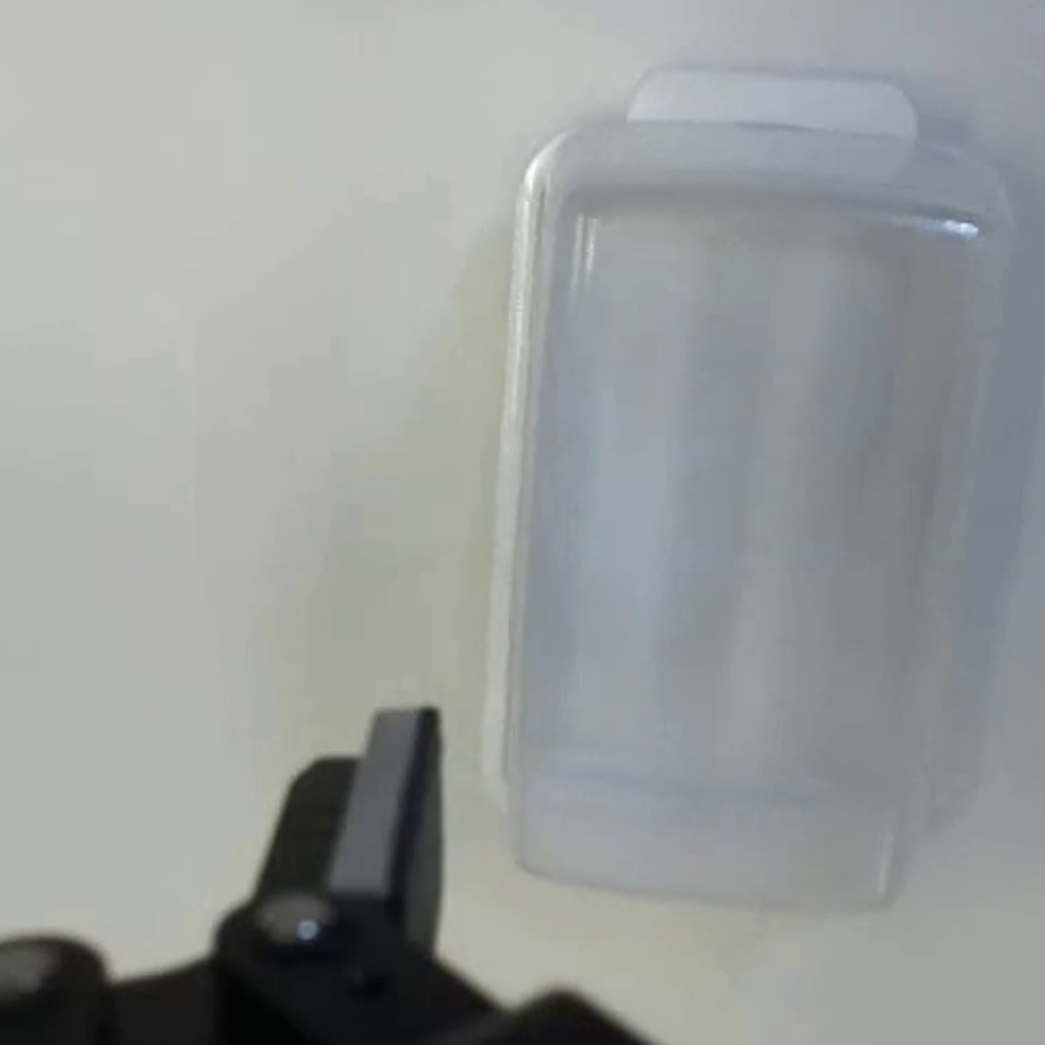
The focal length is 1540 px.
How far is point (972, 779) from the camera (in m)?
0.368
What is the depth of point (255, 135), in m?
0.338
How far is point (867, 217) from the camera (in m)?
0.328
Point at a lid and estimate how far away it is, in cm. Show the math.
Pixel: (757, 276)
Edges: (716, 897), (774, 77)
Apparent size = √((774 - 716)² + (897 - 77)²) = 822 px
Physical size ≈ 18.7 cm
Distance = focal length × physical size / apparent size = 1540 × 18.7 / 822 = 35.0 cm
